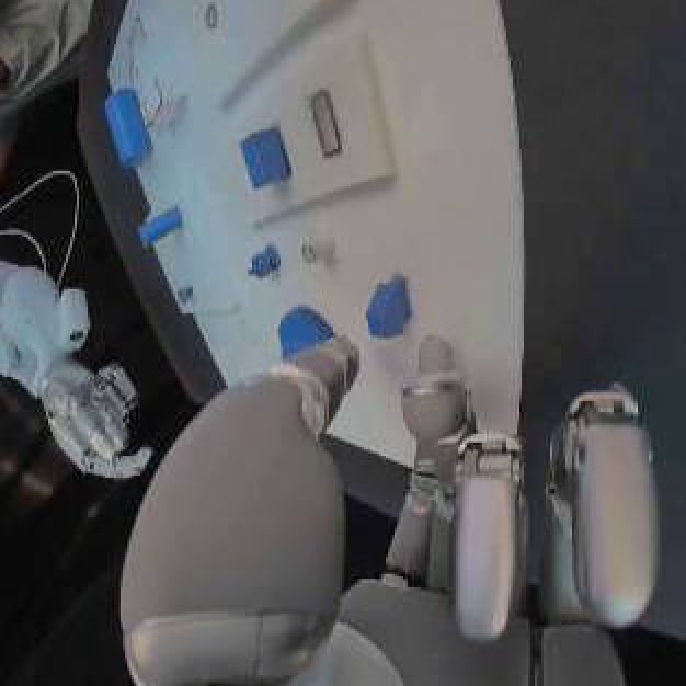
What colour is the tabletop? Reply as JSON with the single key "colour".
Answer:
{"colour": "white"}
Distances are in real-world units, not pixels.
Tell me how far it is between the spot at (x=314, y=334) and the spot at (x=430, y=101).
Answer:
12.8 centimetres.
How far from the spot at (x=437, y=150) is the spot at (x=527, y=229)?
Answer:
4.2 centimetres.
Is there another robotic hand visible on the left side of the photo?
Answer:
Yes, a pale robotic hand is visible on the left.
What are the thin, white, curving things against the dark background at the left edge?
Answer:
Cables
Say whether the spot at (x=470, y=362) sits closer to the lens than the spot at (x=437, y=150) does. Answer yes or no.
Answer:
No.
